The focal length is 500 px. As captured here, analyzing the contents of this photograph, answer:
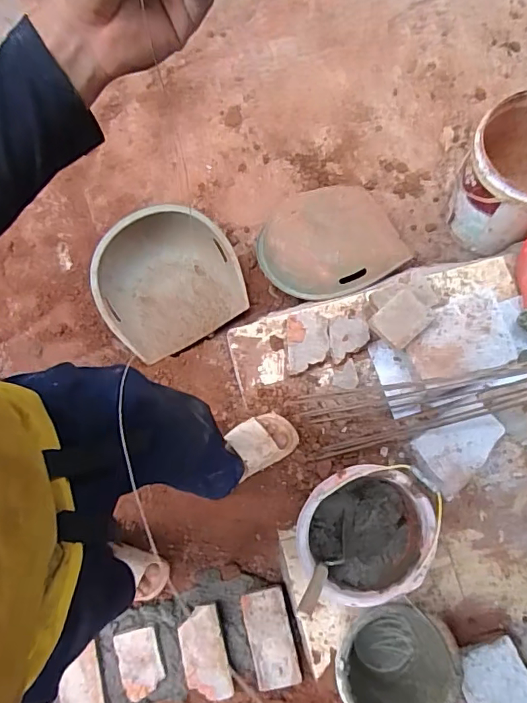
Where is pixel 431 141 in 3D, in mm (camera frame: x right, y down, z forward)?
(562, -694, 1751)

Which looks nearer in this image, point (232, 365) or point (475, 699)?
point (475, 699)

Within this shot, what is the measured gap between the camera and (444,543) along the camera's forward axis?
124.0 centimetres

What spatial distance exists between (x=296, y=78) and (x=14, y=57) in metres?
1.645

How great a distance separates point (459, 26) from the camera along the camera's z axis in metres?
1.897

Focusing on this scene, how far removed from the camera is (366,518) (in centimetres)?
113.7

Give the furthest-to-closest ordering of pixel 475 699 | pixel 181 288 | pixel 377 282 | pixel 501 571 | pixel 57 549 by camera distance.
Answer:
pixel 181 288, pixel 377 282, pixel 501 571, pixel 475 699, pixel 57 549

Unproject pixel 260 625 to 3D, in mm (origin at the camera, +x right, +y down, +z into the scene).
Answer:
(-9, 685, 1209)

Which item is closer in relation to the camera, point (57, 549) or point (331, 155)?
point (57, 549)

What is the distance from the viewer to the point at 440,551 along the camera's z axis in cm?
123.8

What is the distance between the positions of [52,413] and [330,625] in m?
0.956

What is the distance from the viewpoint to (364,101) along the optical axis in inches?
70.12

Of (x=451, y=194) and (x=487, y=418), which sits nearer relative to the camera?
(x=487, y=418)

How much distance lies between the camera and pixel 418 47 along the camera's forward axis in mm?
1857

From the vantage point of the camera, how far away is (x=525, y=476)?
1.278m

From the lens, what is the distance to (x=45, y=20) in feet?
1.152

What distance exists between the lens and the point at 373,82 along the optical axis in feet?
5.912

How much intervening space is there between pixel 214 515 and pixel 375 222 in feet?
3.098

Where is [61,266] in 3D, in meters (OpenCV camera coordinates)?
(-0.657, -0.270, 1.648)

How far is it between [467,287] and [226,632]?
1123 millimetres

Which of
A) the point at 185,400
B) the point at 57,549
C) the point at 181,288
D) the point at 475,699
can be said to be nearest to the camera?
the point at 57,549

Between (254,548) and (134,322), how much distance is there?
29.79 inches

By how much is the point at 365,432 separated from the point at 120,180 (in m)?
1.143
